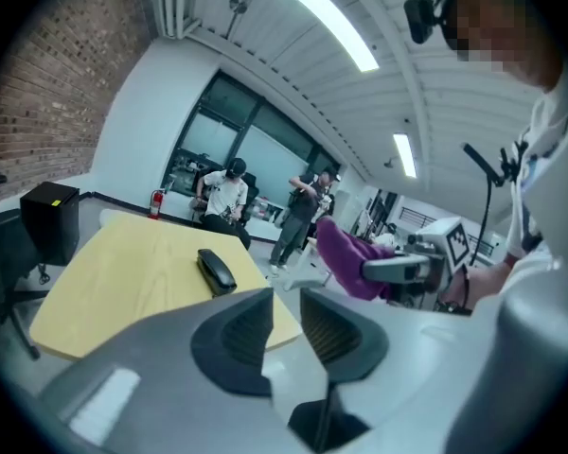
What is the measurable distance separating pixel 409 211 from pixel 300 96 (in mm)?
4851

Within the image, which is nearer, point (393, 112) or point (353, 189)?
point (393, 112)

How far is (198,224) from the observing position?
211.8 centimetres

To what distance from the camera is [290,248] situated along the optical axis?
213.8 cm

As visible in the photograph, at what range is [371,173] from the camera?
144.55 inches

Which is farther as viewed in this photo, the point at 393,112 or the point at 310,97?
the point at 310,97

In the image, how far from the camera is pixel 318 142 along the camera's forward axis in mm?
2952

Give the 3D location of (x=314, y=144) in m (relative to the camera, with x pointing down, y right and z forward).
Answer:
(-1.969, 0.736, 3.031)

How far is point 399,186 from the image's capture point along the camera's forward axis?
3.40 m

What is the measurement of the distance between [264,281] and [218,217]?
3.986 feet

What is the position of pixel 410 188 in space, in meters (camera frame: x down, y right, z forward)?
(-1.015, 3.500, 3.080)

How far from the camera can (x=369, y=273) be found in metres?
0.17

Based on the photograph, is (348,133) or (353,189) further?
(353,189)

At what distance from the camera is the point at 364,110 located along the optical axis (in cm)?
165.0

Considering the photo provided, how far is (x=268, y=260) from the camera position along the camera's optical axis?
2.35 metres

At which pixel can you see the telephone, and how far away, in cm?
(216, 270), 36.2 cm

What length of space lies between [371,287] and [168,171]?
2762mm

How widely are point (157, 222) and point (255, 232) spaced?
2.40m
